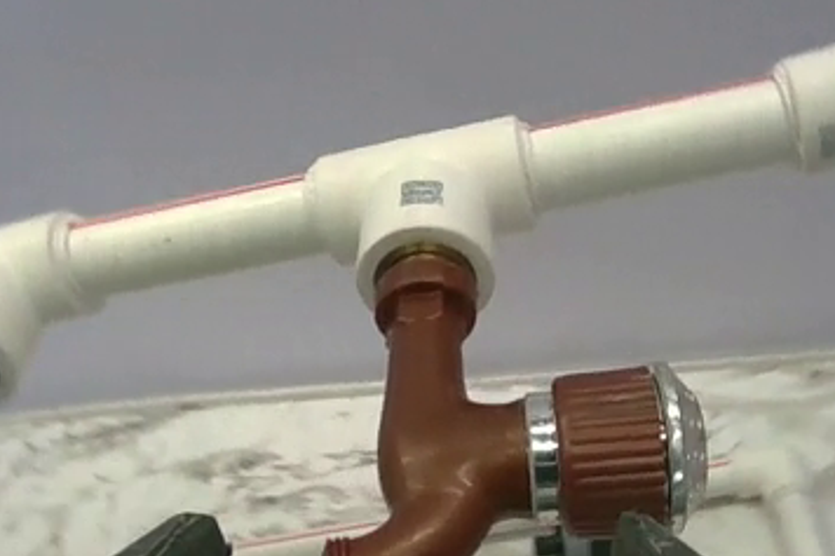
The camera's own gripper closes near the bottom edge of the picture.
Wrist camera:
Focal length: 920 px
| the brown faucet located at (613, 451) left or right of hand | right |
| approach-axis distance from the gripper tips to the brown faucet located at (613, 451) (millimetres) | 33 |
